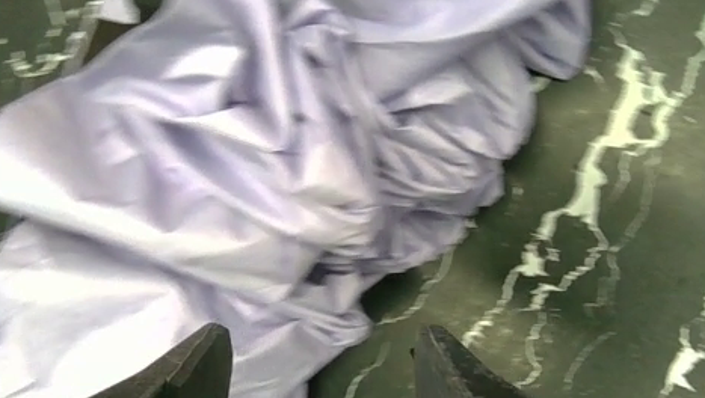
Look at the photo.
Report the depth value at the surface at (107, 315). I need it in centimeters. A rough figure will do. 23 cm
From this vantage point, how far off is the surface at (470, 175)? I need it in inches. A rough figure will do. 8 in
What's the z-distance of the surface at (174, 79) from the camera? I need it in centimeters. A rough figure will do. 18 cm
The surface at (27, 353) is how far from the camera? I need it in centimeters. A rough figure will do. 23 cm
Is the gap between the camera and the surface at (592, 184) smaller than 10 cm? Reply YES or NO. NO
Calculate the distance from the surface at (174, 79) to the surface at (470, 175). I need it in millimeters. 95 mm
